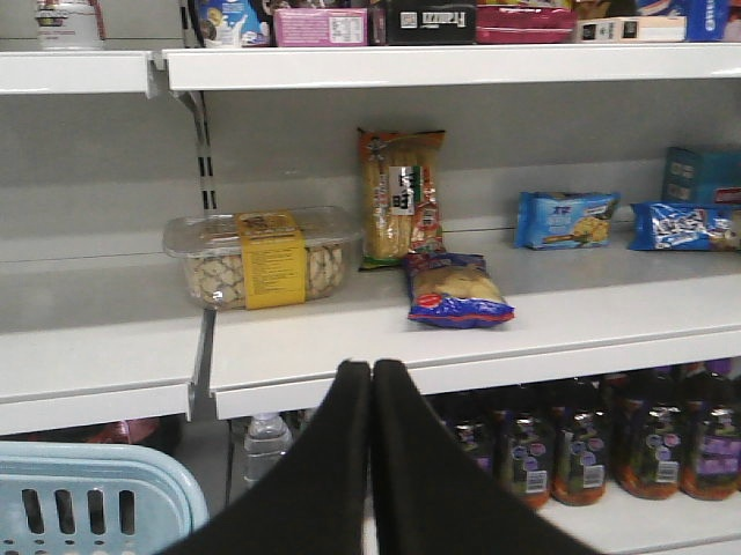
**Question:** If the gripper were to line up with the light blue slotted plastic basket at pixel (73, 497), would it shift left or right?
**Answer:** left

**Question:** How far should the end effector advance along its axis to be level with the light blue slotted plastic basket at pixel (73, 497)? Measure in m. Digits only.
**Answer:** 0.148

